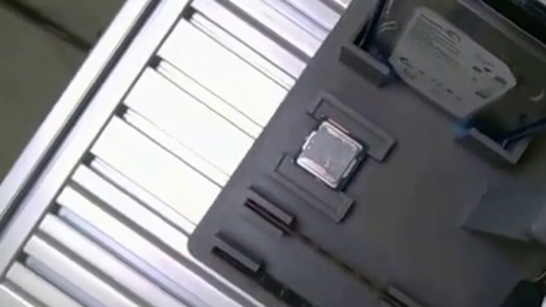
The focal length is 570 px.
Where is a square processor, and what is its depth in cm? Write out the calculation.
Location: (328, 155)
Endpoints: (306, 138), (354, 170)
Size in pixels = sqrt((354 - 306)^2 + (170 - 138)^2) = 58 px
Actual size: about 3.6 cm
Distance from the camera = focal length * actual size / size in pixels = 570 * 3.6 / 58 = 35.4 cm
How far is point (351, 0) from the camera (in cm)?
37.4
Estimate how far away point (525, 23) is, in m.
0.23
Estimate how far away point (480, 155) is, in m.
0.36
